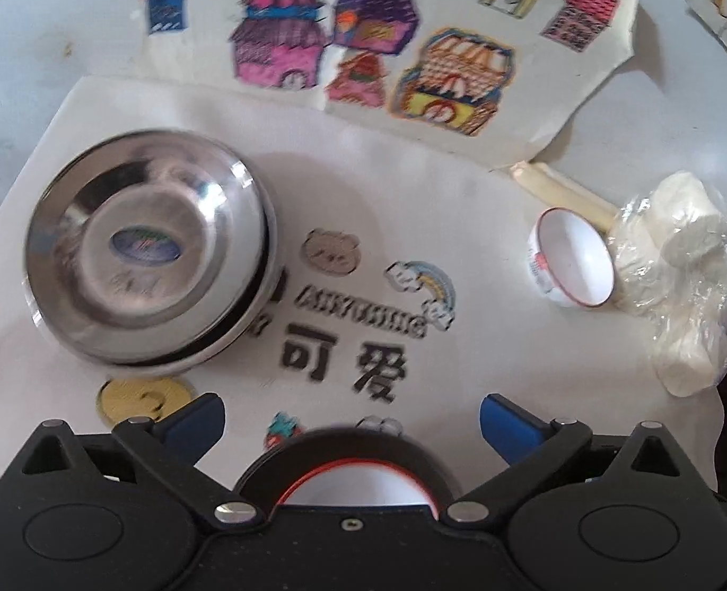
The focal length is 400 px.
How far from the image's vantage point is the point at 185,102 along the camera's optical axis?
281 mm

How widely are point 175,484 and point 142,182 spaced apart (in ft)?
0.760

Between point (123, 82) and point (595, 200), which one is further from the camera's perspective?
point (595, 200)

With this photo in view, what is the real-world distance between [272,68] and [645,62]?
299 millimetres

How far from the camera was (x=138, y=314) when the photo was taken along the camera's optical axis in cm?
20.8

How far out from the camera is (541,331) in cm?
29.2

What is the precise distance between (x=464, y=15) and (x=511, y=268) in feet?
0.652

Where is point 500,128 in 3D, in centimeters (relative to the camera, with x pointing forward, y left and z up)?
(30.3, -11.7, 14.2)

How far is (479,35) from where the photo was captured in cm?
23.2

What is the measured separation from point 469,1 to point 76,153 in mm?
313

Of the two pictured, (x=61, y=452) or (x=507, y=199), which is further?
(x=507, y=199)

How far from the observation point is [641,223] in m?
0.275

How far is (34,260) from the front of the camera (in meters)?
0.177

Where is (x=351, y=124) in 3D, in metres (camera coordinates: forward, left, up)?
(0.315, 0.010, 0.144)

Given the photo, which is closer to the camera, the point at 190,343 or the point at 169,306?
the point at 190,343

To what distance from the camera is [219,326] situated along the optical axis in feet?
0.657

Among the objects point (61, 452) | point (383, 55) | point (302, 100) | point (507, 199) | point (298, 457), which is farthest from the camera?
point (507, 199)

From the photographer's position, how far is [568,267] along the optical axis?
1.050ft

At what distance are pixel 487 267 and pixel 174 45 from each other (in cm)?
31.7

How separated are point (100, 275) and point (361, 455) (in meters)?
0.188

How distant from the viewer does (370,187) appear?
296 millimetres

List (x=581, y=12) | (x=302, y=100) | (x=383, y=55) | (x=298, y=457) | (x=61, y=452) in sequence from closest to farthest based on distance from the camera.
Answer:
(x=61, y=452) < (x=298, y=457) < (x=581, y=12) < (x=383, y=55) < (x=302, y=100)

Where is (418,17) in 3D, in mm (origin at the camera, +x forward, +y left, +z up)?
(227, -40, 195)
